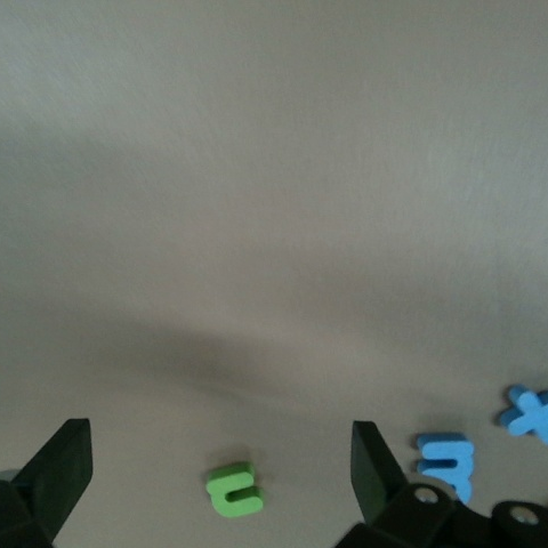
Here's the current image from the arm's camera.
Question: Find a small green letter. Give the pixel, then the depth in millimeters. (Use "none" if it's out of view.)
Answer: (x=235, y=489), 215 mm

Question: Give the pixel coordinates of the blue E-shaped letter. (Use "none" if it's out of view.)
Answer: (x=446, y=465)

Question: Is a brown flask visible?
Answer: no

